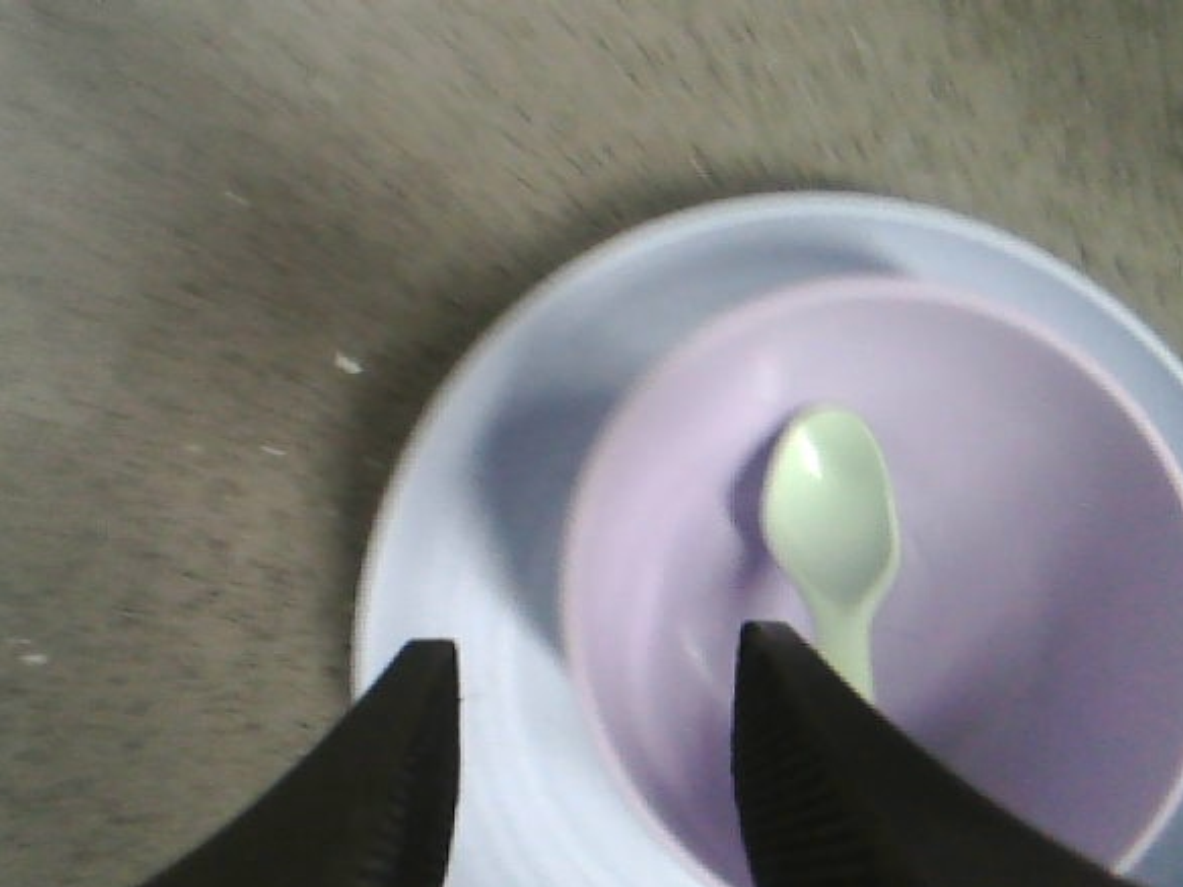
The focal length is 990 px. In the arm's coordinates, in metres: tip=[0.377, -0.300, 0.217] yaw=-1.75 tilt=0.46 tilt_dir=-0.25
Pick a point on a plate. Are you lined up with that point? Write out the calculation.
Plate: pixel (563, 883)
Going straight down, the gripper lands at: (569, 621)
Gap right in the image ≈ 0.000 m
Gap up in the image ≈ -0.064 m
Image right, in the arm's axes = (cos(yaw), sin(yaw)) = (cos(-1.75), sin(-1.75)) = (-0.178, -0.984)
Image up, in the arm's axes = (-sin(yaw), cos(yaw)) = (0.984, -0.178)
Move = gap right · image right + gap up · image up = 0.000 · (-0.178, -0.984) + (-0.064) · (0.984, -0.178) = (-0.063, 0.011) m
Target = tip + move = (0.377, -0.300) + (-0.063, 0.011) = (0.314, -0.289) m
Distance to move = √((-0.063)² + 0.011²) = 0.064 m
Lined up (within 0.02 m)? 0.064 ≥ 0.02, so no
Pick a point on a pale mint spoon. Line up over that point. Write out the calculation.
Pale mint spoon: pixel (828, 498)
Going straight down, the gripper lands at: (569, 621)
Gap right in the image ≈ 0.064 m
Gap up in the image ≈ 0.027 m
Image right, in the arm's axes = (cos(yaw), sin(yaw)) = (cos(-1.75), sin(-1.75)) = (-0.178, -0.984)
Image up, in the arm's axes = (-sin(yaw), cos(yaw)) = (0.984, -0.178)
Move = gap right · image right + gap up · image up = 0.064 · (-0.178, -0.984) + 0.027 · (0.984, -0.178) = (0.015, -0.068) m
Target = tip + move = (0.377, -0.300) + (0.015, -0.068) = (0.392, -0.368) m
Distance to move = √(0.015² + (-0.068)²) = 0.070 m
Lined up already (within 0.02 m)? 0.070 ≥ 0.02, so no
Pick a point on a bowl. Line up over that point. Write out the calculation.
Bowl: pixel (1046, 638)
Going straight down, the gripper lands at: (569, 621)
Gap right in the image ≈ 0.117 m
Gap up in the image ≈ -0.006 m
Image right, in the arm's axes = (cos(yaw), sin(yaw)) = (cos(-1.75), sin(-1.75)) = (-0.178, -0.984)
Image up, in the arm's axes = (-sin(yaw), cos(yaw)) = (0.984, -0.178)
Move = gap right · image right + gap up · image up = 0.117 · (-0.178, -0.984) + (-0.006) · (0.984, -0.178) = (-0.027, -0.114) m
Target = tip + move = (0.377, -0.300) + (-0.027, -0.114) = (0.350, -0.414) m
Distance to move = √((-0.027)² + (-0.114)²) = 0.117 m
Lined up already (within 0.02 m)? 0.117 ≥ 0.02, so no
